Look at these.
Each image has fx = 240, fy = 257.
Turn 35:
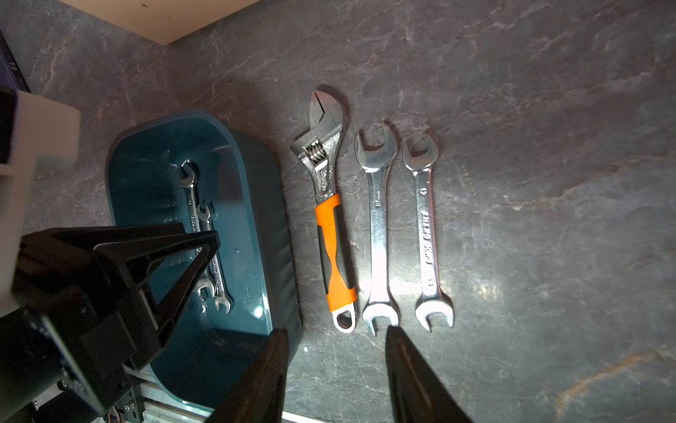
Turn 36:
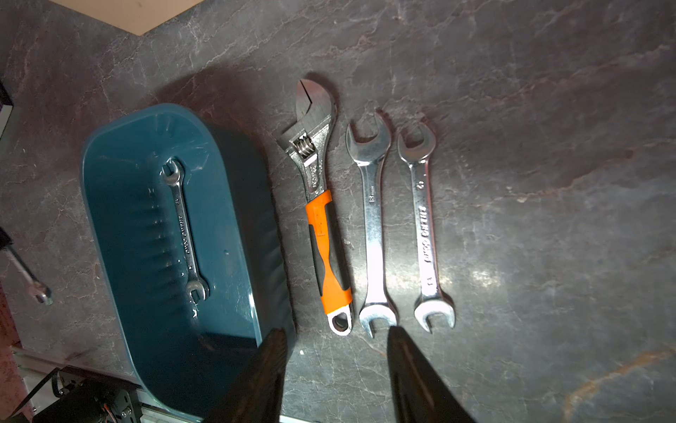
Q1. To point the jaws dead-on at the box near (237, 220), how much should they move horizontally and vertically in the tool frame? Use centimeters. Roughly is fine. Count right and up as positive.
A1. -7, 1

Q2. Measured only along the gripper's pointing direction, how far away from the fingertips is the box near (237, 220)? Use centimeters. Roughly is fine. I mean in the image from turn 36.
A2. 8

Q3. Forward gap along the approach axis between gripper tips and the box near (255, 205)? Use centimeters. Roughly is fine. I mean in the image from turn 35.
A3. 10

